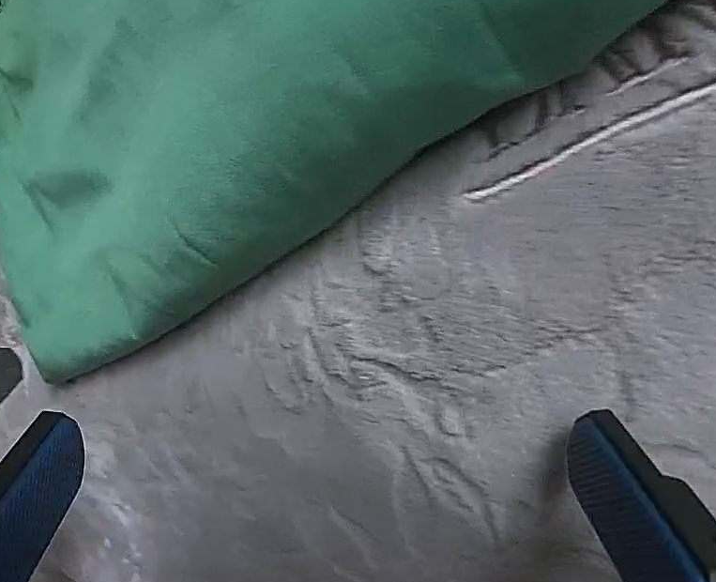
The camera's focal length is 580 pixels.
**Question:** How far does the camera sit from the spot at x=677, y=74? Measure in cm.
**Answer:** It's roughly 9.9 cm from the lens.

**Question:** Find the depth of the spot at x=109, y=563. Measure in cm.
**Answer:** The spot at x=109, y=563 sits about 29.8 cm away.

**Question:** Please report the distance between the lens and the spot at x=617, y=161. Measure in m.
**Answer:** Estimated at 0.110 m.

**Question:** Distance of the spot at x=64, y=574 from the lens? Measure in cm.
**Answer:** The depth is 35.2 cm.

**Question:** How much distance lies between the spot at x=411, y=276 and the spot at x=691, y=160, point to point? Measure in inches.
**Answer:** 2.9 in or so.

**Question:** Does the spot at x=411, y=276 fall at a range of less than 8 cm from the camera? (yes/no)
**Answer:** No

